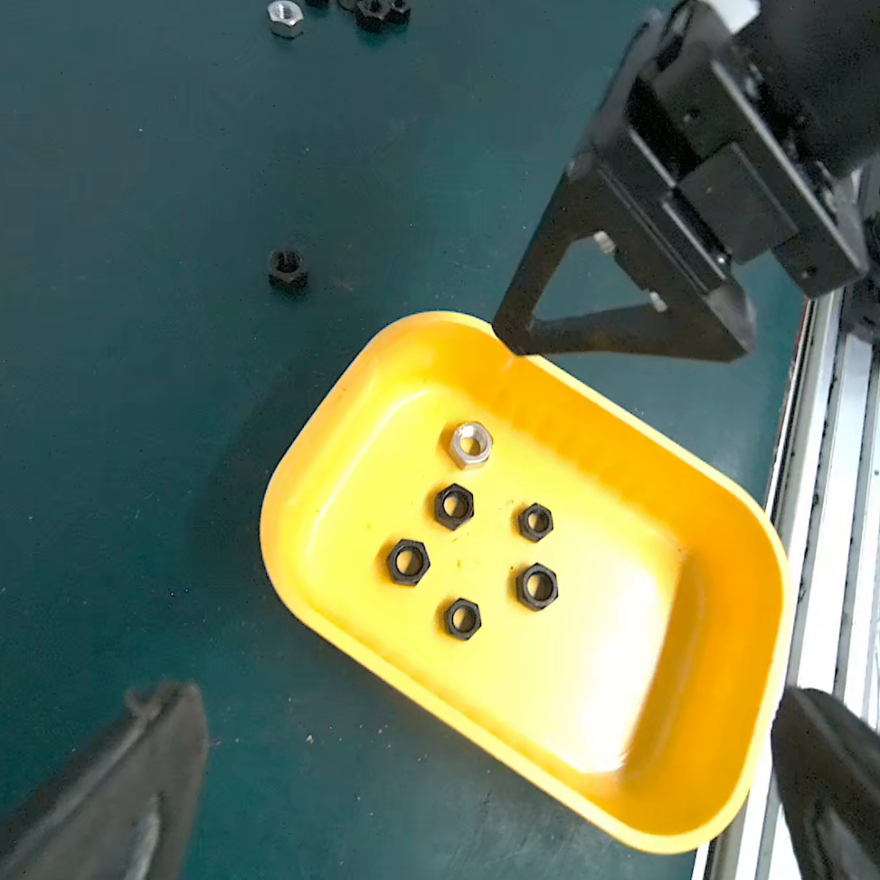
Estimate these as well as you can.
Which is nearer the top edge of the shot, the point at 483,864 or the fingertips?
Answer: the fingertips
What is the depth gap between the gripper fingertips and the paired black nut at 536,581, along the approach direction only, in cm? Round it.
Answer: 19
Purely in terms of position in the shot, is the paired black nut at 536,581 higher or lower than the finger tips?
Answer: higher
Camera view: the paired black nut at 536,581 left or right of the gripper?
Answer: right
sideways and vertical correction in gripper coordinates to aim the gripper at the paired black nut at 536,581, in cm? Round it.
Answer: right: 3, then down: 16
